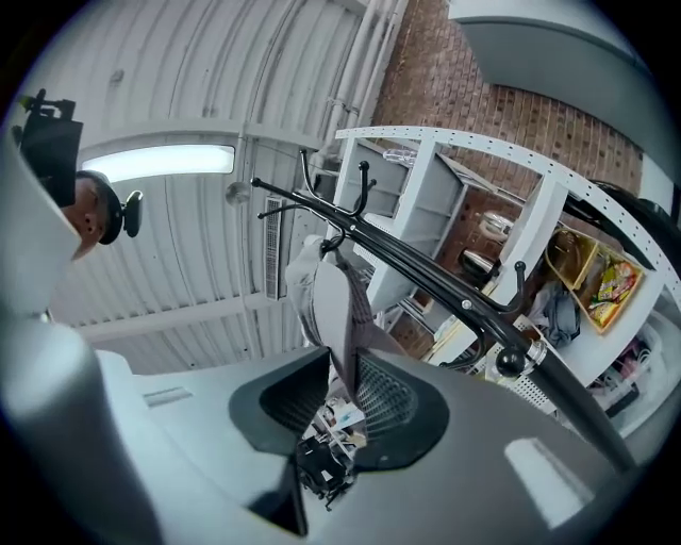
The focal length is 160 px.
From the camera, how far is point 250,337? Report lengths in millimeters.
2103

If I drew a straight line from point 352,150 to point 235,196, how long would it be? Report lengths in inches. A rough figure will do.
35

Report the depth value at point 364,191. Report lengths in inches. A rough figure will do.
12

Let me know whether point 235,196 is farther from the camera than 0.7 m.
yes

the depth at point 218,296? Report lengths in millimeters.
1711

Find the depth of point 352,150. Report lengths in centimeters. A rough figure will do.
69

